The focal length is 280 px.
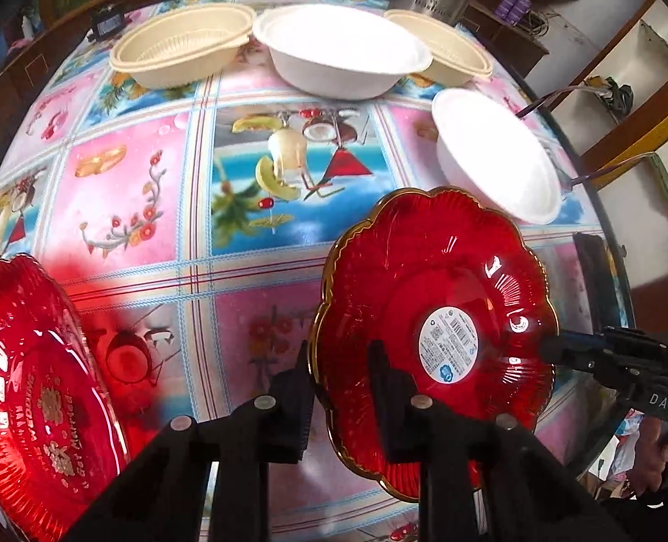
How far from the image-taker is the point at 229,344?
0.14 m

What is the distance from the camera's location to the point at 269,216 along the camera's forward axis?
16.2cm

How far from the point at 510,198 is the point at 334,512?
0.888ft

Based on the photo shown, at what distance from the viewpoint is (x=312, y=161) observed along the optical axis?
18.0 cm

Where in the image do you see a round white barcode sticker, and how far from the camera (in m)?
[452, 348], 0.145 m

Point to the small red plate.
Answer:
(436, 328)

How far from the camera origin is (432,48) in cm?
19.9

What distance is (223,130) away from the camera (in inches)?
6.90

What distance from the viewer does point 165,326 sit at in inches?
5.13

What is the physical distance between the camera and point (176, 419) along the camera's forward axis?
6.8cm

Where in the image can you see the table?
[153, 223]

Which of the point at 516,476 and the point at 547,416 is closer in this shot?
the point at 516,476

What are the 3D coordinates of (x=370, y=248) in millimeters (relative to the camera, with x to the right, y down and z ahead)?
(17, -11, 128)

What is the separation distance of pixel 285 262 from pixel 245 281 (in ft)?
0.08

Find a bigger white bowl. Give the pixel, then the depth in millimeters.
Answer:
(345,55), 230 millimeters

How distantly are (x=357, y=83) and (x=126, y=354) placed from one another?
0.747ft

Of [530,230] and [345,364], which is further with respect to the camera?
[530,230]

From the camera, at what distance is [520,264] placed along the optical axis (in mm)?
152

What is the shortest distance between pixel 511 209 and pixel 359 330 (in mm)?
123

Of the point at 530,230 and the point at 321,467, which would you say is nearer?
the point at 321,467

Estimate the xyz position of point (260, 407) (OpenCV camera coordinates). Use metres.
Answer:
(-0.022, 0.041, 0.075)

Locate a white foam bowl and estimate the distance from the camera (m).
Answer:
(495, 164), 0.222 m
